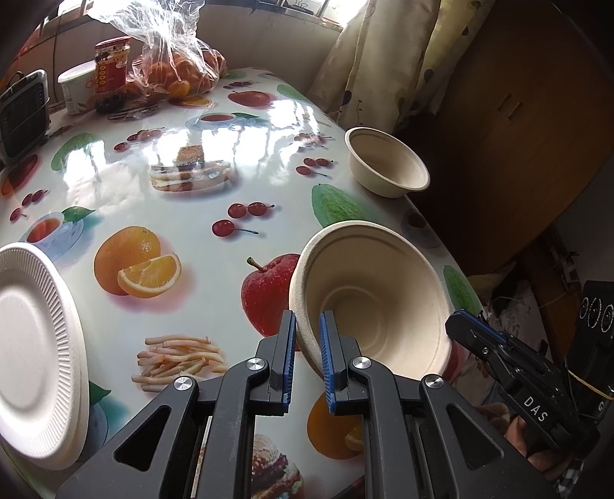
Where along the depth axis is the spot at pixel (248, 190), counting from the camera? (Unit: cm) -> ~23.4 centimetres.
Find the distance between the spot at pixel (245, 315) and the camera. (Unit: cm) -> ~16.8 centimetres.
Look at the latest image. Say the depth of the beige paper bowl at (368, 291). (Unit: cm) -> ~19.4 centimetres.
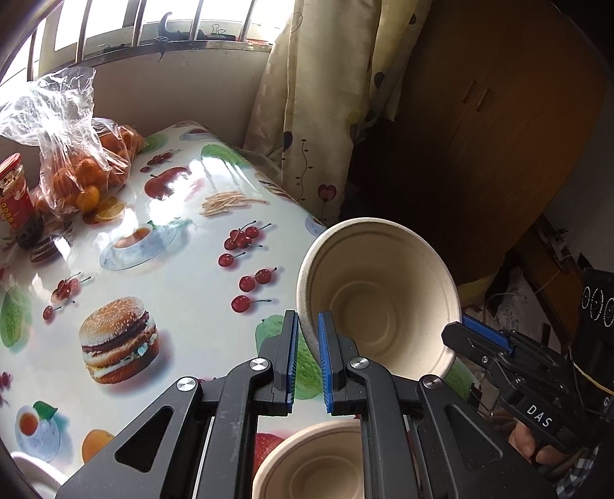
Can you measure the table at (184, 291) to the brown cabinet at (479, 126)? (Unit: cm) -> ~86.8 centimetres.
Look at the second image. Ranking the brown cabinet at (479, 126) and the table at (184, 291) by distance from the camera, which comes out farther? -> The brown cabinet.
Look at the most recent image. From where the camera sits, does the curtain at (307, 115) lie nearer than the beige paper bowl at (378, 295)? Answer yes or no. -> No.
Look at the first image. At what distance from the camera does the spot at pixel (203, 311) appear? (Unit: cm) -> ~15.7 centimetres.
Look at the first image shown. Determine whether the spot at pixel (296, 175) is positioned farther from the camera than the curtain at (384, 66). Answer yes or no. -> No.
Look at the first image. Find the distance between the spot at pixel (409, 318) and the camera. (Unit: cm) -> ~17.8 centimetres.
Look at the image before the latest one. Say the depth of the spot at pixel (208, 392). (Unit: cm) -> ~6.9 centimetres.
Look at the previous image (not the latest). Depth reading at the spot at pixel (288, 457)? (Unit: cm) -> ~12.0 centimetres.
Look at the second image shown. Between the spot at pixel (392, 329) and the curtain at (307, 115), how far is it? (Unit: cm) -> ~41.3 centimetres.
